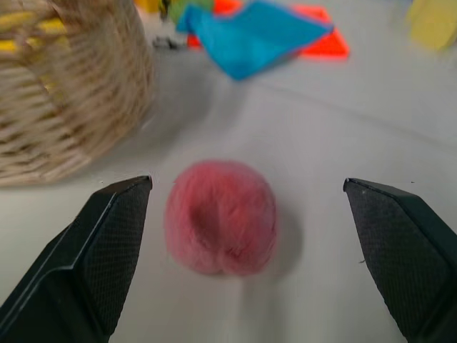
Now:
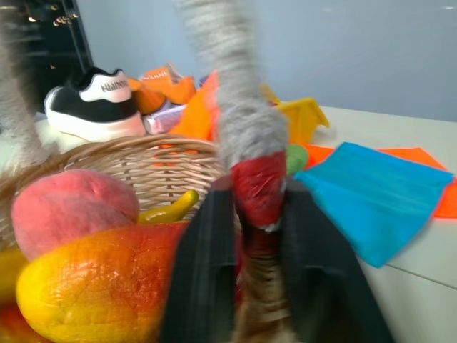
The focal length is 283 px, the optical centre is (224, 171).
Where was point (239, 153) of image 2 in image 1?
out of view
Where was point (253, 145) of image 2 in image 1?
out of view
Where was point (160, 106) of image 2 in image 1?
out of view
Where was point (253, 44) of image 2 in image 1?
out of view
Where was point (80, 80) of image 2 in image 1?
out of view
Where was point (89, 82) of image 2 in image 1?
out of view
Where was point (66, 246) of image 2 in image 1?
out of view
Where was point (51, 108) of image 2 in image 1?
out of view
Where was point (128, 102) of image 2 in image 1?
out of view
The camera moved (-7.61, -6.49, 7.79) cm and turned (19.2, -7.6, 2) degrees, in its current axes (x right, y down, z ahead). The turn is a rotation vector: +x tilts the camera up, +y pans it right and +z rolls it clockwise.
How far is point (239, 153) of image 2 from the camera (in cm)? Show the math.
In image 1: out of view, so can't triangulate
Estimated depth ~ 7.1 cm
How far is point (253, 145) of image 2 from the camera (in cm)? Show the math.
In image 1: out of view, so can't triangulate
Estimated depth ~ 7.0 cm
